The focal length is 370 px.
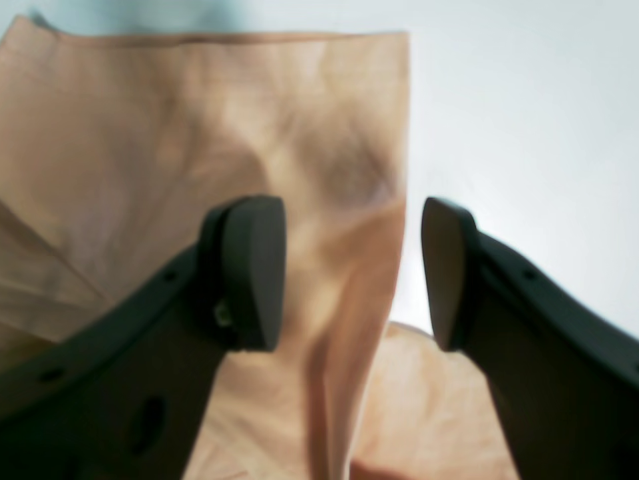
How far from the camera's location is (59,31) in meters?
0.177

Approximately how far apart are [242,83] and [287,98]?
0.073 feet

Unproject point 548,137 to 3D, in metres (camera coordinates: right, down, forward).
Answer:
(0.113, -0.050, 0.170)

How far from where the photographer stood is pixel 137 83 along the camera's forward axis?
0.177 meters

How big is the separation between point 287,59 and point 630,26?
165mm

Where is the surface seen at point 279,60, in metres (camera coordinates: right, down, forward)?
(-0.018, -0.084, 0.173)

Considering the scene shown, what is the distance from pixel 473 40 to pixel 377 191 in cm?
8.5

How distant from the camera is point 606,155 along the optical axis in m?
0.168

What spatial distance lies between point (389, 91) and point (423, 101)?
0.056 feet

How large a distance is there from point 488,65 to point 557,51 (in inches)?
1.32

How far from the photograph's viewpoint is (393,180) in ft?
0.568

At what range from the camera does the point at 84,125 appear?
0.175 metres

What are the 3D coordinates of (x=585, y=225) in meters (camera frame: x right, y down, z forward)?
(0.133, -0.007, 0.171)

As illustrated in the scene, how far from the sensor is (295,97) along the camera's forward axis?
172 mm

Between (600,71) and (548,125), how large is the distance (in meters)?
0.035

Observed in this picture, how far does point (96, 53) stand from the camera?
177 millimetres

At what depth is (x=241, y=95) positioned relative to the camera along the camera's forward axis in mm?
174

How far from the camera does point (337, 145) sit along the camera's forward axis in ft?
0.565
